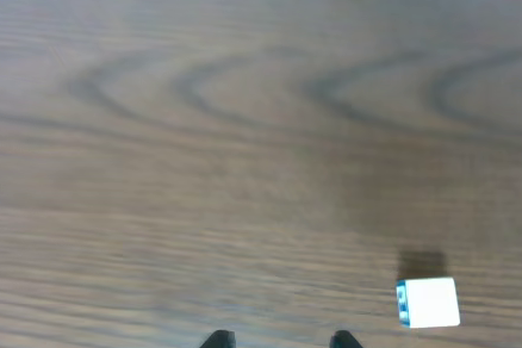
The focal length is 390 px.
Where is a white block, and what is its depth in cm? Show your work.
Location: (427, 298)
Opposite edges: (399, 304), (457, 301)
Apparent span = sqrt((457 - 399)**2 + (304 - 301)**2) = 58 px
Actual span ~ 3.6 cm
Depth = focal length * actual span / apparent span = 390 * 3.6 / 58 = 24.2 cm
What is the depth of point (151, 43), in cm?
33.9
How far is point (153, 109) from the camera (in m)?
0.323
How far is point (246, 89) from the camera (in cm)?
32.1
